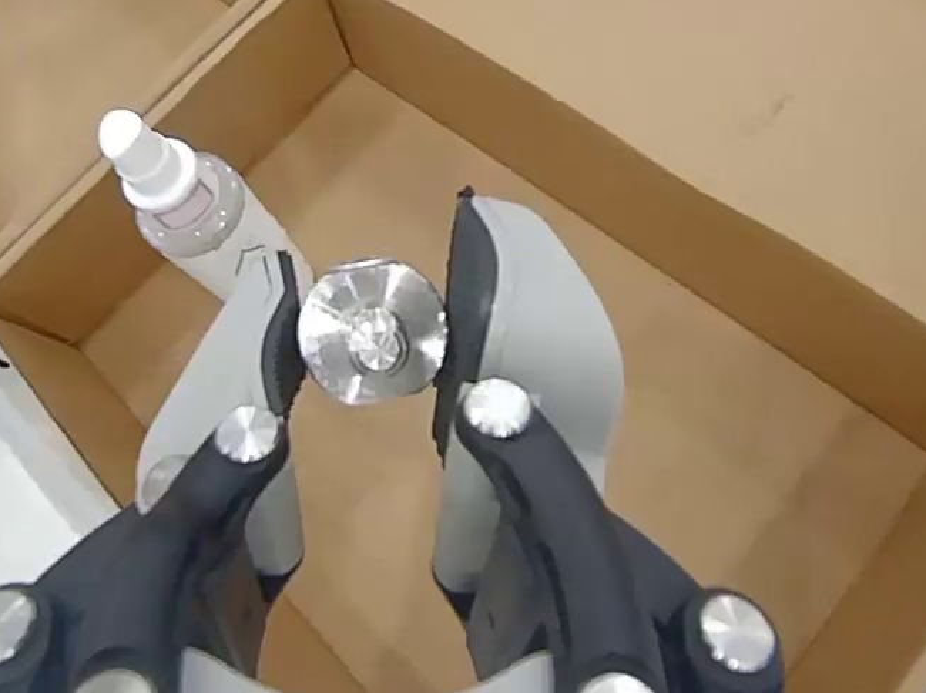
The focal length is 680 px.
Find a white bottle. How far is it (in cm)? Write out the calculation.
Position in the image: (201, 218)
Edges: (159, 251), (237, 173)
Span in the image = √((237 − 159)² + (251 − 173)²) = 110 px
Physical span ≈ 3.7 cm
Depth = focal length × physical span / span in the image = 680 × 3.7 / 110 = 22.9 cm
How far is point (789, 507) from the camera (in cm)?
24.3
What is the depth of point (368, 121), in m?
0.35
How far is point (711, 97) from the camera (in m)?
0.25
